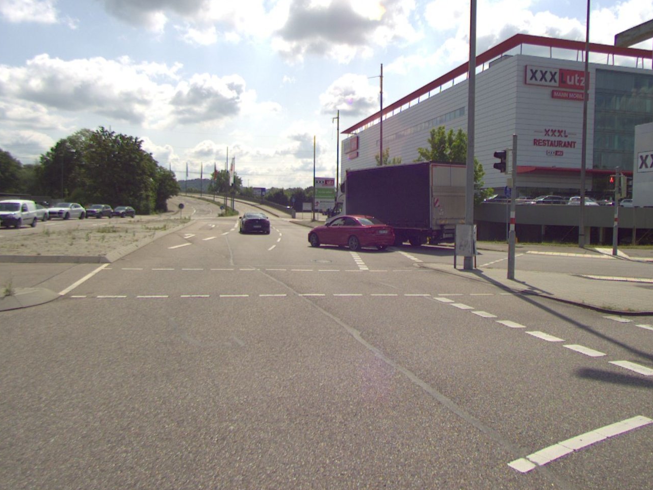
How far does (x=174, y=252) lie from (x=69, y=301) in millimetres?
9507

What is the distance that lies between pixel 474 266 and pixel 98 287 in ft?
31.7

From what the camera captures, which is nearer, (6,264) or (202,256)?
(6,264)

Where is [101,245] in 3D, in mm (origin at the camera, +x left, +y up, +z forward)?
(7730, 3, 17645)

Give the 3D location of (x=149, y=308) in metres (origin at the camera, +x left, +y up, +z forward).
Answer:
(2.72, -0.93, 7.94)

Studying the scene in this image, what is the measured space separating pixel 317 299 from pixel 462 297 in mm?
2801

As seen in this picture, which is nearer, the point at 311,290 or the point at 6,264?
the point at 311,290

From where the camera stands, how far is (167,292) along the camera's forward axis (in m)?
9.32

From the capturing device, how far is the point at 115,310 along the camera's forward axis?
7.66m

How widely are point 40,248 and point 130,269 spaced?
525cm

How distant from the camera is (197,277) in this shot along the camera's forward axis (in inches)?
450

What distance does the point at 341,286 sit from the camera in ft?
34.9

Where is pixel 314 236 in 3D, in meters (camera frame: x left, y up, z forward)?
(0.53, 0.39, 22.56)

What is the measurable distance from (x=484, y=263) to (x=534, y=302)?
7.13 meters

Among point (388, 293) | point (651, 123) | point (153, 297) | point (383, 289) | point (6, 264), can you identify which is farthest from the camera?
point (651, 123)

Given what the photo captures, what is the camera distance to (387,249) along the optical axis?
837 inches

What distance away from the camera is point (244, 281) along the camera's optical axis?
431 inches

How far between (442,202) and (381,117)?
1560cm

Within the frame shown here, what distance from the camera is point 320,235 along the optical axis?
72.4 feet

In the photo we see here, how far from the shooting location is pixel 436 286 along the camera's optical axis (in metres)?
11.0

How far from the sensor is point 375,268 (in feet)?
46.7

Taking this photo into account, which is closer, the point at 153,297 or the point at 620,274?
the point at 153,297

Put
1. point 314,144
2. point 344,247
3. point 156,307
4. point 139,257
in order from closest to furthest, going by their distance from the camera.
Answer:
point 156,307, point 139,257, point 344,247, point 314,144
